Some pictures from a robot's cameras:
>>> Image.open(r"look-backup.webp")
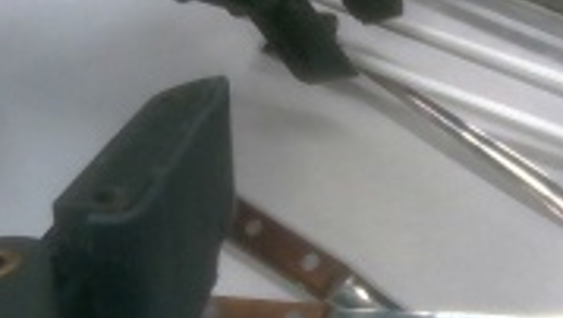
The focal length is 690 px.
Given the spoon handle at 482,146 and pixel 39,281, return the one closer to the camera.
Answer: pixel 39,281
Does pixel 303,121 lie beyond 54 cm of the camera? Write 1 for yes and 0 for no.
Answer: 0
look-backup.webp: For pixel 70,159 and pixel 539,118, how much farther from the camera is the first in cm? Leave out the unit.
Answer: 6.8
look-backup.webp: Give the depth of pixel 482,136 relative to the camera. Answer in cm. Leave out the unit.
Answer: 24.6
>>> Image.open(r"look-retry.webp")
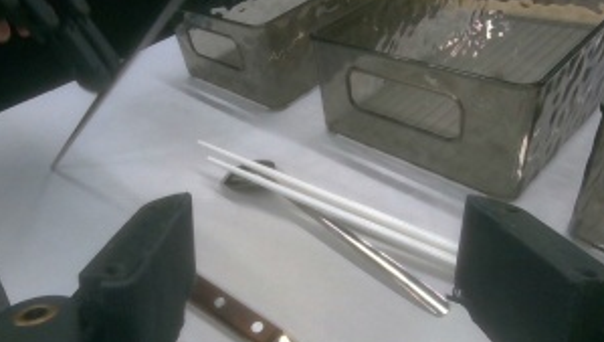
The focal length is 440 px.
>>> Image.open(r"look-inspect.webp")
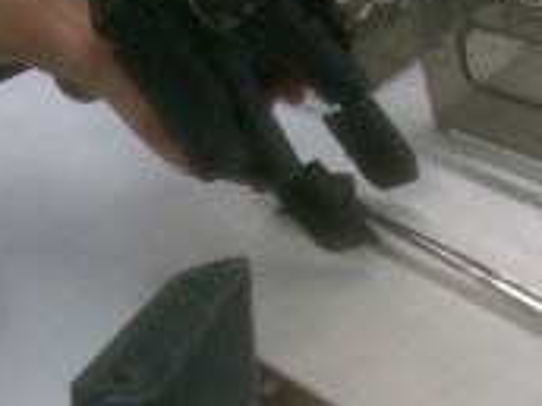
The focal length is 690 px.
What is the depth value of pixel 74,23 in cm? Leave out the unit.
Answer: 26.0
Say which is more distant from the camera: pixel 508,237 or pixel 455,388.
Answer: pixel 508,237
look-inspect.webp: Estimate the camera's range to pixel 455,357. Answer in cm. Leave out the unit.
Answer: 22.8
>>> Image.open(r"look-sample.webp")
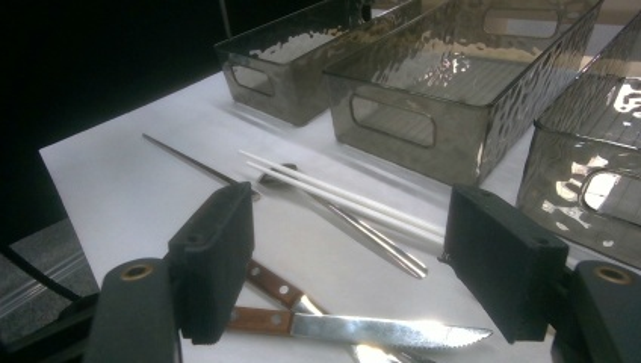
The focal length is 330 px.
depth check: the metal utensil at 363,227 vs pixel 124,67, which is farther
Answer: pixel 124,67
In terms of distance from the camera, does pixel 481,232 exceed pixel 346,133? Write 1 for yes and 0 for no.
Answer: 0
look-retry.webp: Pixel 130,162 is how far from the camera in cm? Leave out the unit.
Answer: 35.9
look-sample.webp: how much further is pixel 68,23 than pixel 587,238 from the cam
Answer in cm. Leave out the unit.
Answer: 77.9
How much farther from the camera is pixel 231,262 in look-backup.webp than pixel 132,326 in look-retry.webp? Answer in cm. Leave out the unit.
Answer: 17.8
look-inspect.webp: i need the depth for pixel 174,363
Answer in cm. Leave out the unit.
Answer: 7.2
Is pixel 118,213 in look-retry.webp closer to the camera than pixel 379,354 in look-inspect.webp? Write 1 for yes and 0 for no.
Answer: 0
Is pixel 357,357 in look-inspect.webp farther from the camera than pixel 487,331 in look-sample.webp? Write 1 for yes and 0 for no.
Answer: 1
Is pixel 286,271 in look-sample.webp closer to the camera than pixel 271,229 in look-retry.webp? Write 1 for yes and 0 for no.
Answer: 1
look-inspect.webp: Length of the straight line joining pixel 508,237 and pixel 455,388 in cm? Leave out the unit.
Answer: 7.6
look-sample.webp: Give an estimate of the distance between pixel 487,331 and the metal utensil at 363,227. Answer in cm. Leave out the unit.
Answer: 10.6
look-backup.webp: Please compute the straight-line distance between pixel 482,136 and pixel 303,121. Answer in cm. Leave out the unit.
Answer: 7.5
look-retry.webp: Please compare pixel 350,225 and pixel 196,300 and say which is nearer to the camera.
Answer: pixel 196,300
